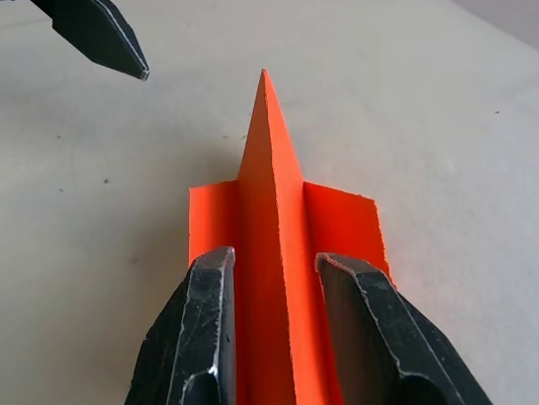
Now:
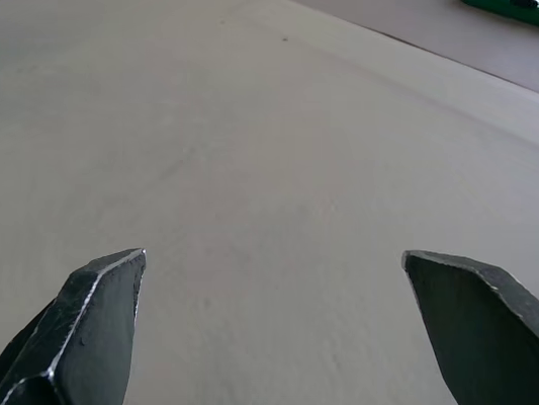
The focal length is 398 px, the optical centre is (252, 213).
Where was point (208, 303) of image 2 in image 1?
out of view
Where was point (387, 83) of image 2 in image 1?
out of view
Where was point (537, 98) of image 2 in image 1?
out of view
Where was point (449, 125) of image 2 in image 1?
out of view
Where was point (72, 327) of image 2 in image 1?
on the gripper
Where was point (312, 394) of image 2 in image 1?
out of view
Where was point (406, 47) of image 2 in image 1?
out of view
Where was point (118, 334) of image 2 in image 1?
on the gripper
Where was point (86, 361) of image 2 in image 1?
on the gripper
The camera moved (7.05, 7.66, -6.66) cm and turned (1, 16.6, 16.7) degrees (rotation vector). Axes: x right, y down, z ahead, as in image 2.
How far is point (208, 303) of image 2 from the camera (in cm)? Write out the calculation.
In image 1: out of view, so can't triangulate
Depth ≈ 15.1 cm
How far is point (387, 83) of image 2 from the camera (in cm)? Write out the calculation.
In image 1: out of view, so can't triangulate
Depth ≈ 22.5 cm
